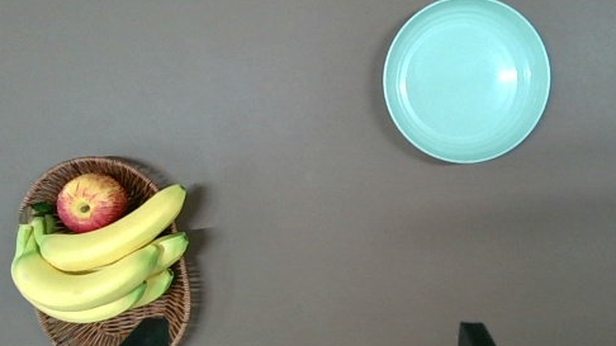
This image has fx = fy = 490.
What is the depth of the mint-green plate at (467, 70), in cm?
58.4
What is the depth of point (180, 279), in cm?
61.8
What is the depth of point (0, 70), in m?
0.62
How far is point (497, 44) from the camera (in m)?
0.60
